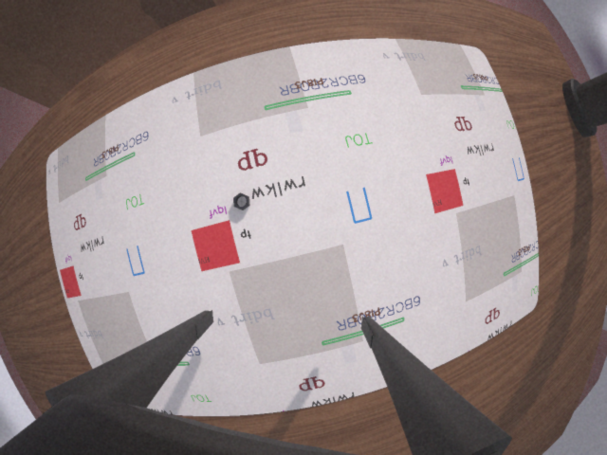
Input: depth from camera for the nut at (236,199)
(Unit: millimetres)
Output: 148
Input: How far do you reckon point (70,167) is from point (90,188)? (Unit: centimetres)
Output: 4.3
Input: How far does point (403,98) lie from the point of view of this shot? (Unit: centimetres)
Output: 15.2
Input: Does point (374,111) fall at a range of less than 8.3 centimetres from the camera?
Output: no
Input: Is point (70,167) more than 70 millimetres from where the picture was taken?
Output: yes
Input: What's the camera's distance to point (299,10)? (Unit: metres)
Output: 0.149
